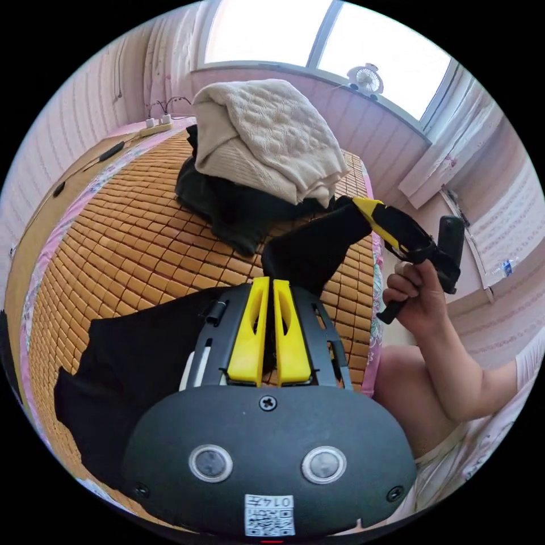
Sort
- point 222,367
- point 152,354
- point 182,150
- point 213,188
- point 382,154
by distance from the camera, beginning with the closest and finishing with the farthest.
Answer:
1. point 222,367
2. point 152,354
3. point 213,188
4. point 182,150
5. point 382,154

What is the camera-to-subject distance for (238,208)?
233 millimetres

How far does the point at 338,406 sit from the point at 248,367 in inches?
1.57

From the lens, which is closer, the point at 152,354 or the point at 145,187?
the point at 152,354

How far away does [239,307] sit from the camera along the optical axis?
0.299ft

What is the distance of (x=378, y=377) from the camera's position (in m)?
0.220

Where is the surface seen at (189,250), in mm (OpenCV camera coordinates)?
(-136, -43, 229)

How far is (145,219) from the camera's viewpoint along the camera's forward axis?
235 millimetres

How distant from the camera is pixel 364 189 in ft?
1.364

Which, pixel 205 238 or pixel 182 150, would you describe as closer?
pixel 205 238

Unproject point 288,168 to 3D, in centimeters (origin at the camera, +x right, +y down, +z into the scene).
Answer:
(1.9, -16.5, 20.9)

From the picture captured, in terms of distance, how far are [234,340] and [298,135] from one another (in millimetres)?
311

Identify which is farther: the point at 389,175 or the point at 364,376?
the point at 389,175

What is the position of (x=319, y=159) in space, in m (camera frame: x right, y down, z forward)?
(0.079, -0.212, 0.235)

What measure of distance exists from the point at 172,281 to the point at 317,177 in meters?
0.284

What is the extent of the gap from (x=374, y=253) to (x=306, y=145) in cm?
25.7

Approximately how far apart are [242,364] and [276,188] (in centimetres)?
22.3

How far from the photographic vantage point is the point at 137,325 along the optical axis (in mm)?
167

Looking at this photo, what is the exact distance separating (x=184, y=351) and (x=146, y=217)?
26.2 centimetres

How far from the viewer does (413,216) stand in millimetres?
951

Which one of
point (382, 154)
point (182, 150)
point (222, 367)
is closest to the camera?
point (222, 367)

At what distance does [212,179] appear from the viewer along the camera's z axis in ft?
0.693

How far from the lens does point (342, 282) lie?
25.7 centimetres
